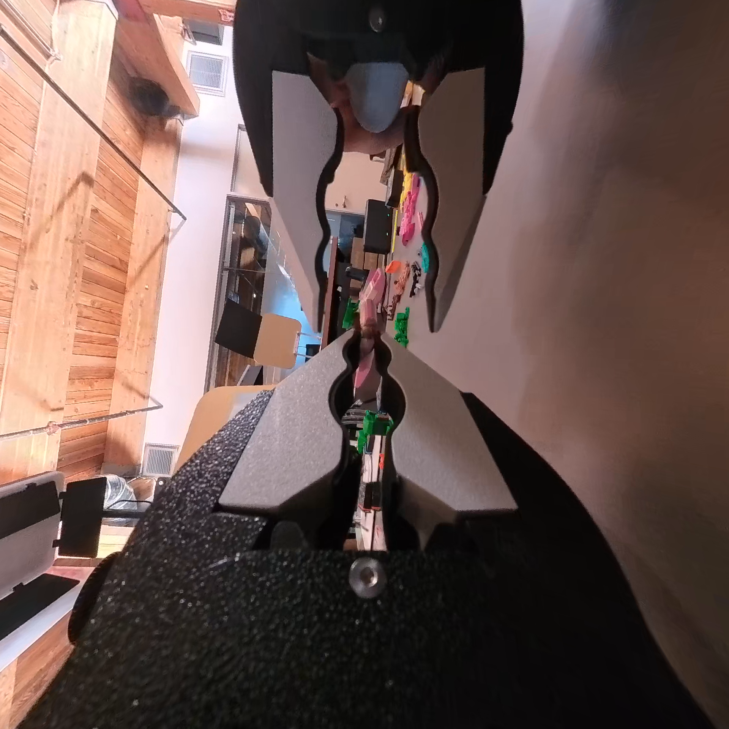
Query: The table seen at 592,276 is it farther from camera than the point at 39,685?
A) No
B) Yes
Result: A)
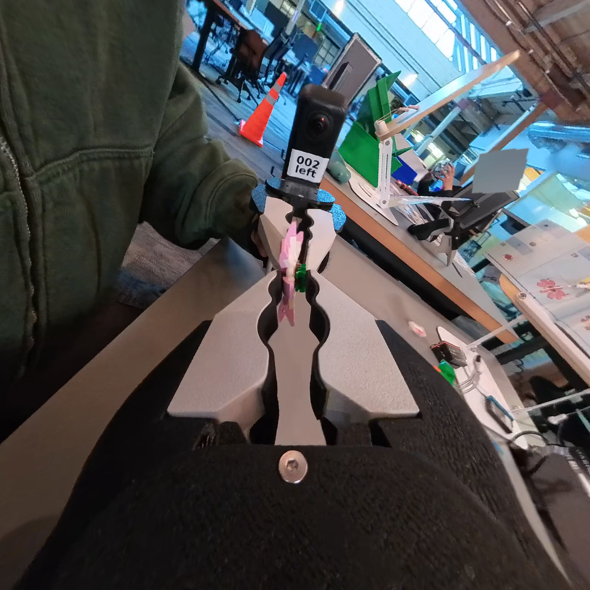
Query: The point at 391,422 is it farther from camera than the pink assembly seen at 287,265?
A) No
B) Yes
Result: A)
